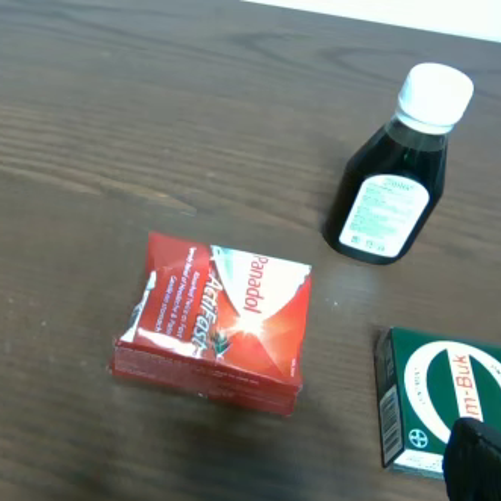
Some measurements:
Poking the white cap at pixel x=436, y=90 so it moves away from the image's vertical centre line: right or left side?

left

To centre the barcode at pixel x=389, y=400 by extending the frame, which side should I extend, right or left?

right

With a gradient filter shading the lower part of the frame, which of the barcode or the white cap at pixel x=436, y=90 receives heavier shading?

the barcode

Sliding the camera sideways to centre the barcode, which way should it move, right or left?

right

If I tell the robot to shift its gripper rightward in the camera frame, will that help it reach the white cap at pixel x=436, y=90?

yes

